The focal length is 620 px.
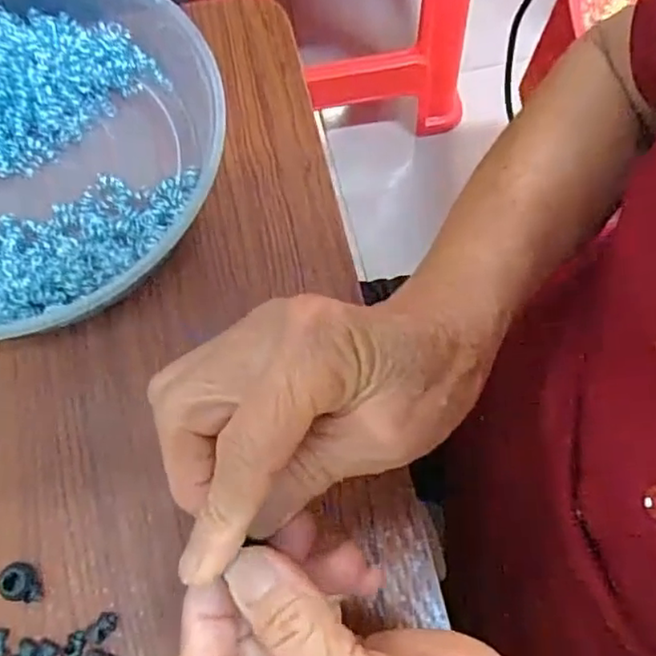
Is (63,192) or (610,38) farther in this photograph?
(63,192)

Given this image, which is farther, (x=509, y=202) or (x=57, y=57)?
(x=57, y=57)

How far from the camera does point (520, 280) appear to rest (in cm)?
24.6

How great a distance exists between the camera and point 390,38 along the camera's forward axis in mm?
1275

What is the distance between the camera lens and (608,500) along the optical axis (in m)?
0.246

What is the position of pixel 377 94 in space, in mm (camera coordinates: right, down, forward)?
(70, -343, 935)

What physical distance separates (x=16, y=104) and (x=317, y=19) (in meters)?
0.952

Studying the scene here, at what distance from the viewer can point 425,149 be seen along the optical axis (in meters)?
1.057

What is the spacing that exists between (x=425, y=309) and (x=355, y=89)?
777 mm

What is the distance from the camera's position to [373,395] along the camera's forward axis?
187mm

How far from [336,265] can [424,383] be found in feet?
0.482

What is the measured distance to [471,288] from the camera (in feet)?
0.775

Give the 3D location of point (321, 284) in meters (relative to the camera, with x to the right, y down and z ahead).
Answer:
(-0.004, -0.023, 0.329)

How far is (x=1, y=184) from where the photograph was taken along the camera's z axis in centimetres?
34.0

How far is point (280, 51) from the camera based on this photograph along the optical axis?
387 mm

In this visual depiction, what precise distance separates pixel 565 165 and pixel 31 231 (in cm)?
26.2

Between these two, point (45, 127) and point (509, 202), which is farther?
point (45, 127)

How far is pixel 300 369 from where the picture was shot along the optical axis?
0.179 m

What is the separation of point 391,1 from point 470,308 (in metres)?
1.183

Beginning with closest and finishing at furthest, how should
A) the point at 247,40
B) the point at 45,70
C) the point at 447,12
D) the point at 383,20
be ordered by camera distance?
the point at 45,70 < the point at 247,40 < the point at 447,12 < the point at 383,20

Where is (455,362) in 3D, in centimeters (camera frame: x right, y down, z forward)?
(4.1, 1.2, 20.7)

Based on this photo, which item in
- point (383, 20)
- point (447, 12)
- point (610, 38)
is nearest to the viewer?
point (610, 38)

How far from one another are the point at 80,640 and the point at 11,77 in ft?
0.958
